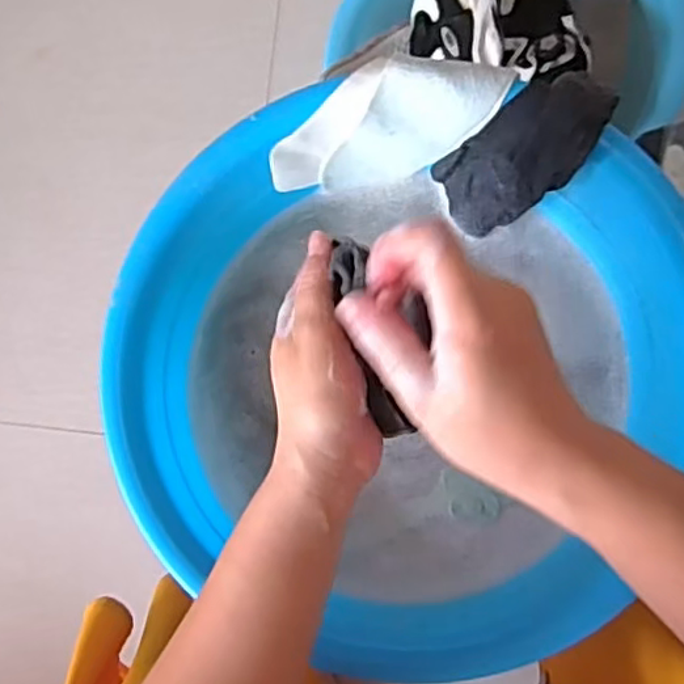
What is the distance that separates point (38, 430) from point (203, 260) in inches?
19.24

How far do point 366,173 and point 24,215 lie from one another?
564 mm

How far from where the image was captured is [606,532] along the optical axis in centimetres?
33.0

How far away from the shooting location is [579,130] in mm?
464

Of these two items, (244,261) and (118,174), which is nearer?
(244,261)

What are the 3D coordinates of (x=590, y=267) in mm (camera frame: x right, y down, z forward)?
(155, -43, 520)

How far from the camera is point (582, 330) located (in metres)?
0.520

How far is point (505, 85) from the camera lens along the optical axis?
483 millimetres

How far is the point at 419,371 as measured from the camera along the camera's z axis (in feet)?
1.093

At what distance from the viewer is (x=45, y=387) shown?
0.903 m

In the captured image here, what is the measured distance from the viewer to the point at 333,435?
0.356 metres

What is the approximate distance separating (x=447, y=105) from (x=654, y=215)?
0.450ft

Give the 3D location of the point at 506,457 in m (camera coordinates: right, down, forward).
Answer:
(0.069, 0.052, 0.331)

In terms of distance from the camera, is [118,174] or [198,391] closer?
[198,391]

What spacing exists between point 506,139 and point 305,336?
0.213 metres

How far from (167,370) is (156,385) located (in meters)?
0.017

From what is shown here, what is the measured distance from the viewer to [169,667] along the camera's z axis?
348 mm

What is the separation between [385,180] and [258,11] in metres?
0.549

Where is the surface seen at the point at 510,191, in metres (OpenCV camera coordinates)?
(0.101, -0.089, 0.506)

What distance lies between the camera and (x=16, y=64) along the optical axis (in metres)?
1.003
